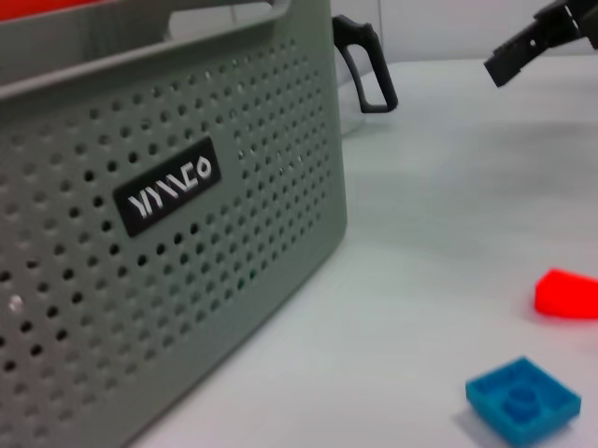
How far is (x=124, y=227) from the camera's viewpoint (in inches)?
8.98

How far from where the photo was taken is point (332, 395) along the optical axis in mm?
268

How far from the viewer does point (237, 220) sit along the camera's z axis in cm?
28.3

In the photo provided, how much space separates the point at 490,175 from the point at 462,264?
147mm

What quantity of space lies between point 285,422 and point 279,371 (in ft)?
0.113

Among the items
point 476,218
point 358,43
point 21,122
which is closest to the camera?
point 21,122

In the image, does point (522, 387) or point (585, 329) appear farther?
point (585, 329)

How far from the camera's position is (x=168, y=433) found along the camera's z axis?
261mm

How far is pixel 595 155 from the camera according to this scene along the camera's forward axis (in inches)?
18.72

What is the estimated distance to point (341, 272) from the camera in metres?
0.367

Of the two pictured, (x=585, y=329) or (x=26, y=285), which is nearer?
(x=26, y=285)

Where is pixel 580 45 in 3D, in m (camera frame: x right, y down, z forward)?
(0.405, -0.258, 0.808)

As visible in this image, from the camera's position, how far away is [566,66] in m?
0.755

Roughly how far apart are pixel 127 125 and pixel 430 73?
27.87 inches

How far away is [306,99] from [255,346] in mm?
142

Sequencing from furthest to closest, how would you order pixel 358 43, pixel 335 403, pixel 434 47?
1. pixel 434 47
2. pixel 358 43
3. pixel 335 403

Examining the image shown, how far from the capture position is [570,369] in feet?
0.858

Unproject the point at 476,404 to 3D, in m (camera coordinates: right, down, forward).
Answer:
(0.077, 0.075, 0.241)

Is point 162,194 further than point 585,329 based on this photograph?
No

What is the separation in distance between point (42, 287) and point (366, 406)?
0.147m

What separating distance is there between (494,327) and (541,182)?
0.193 m

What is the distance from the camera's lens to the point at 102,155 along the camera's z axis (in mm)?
216

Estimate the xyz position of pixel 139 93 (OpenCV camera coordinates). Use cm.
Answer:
(-6.0, -5.3, 22.5)
